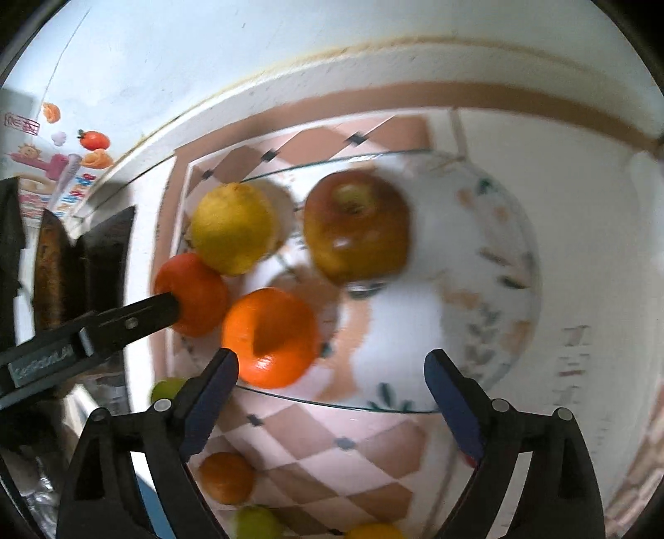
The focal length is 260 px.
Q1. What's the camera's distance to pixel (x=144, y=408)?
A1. ~0.255 m

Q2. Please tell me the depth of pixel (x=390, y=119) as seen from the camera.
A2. ~0.174 m

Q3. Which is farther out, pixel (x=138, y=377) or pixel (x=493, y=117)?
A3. Pixel (x=138, y=377)

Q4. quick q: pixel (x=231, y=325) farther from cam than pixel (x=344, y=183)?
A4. Yep

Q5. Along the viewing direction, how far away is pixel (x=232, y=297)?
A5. ~0.199 m

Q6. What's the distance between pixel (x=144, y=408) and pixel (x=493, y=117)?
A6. ~0.512 m

